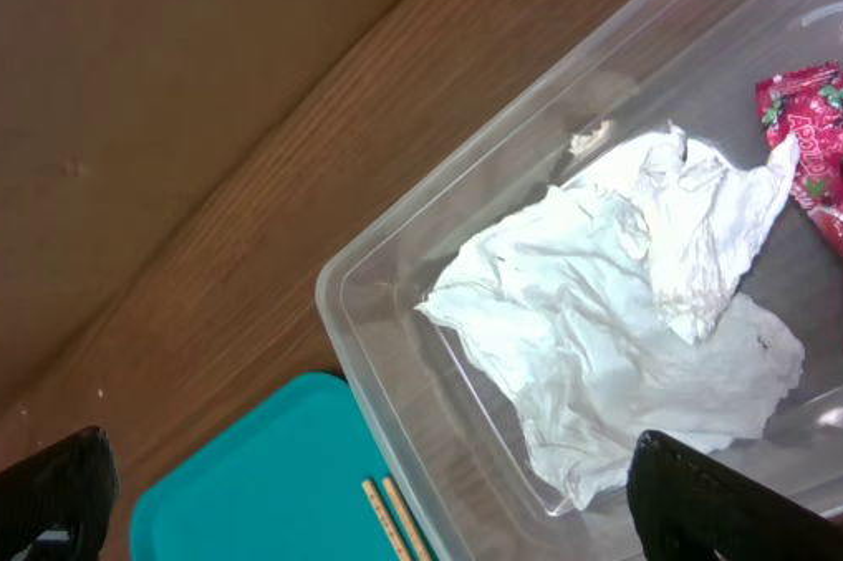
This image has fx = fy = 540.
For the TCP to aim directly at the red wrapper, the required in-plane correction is 213 millimeters to the right and 34 millimeters up.
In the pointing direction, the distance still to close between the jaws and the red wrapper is 185 millimeters.
